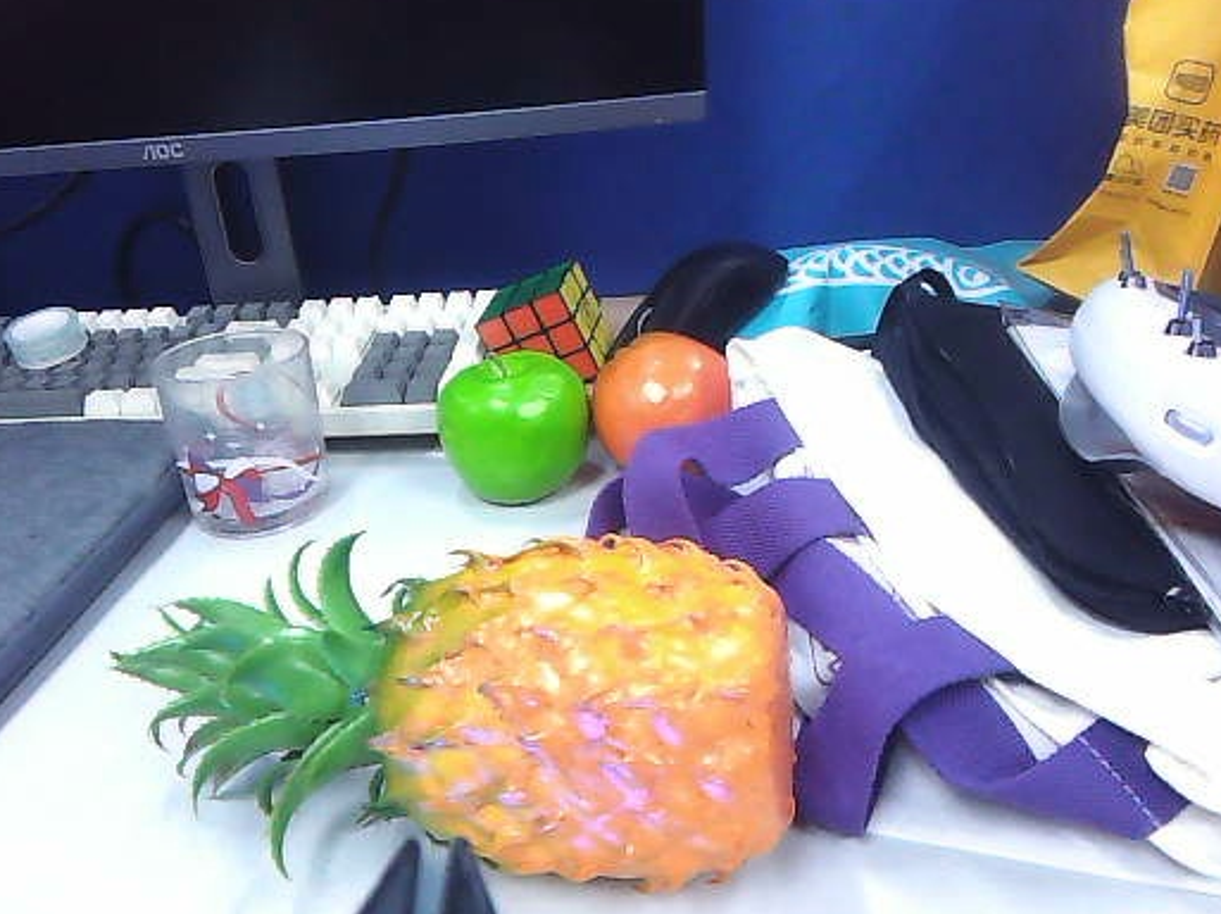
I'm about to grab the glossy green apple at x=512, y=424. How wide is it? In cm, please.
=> It measures about 7.8 cm.
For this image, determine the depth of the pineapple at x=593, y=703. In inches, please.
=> 11.6 in or so.
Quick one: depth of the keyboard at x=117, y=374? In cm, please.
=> 68.5 cm.
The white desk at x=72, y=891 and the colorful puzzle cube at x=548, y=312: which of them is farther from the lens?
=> The colorful puzzle cube, by depth.
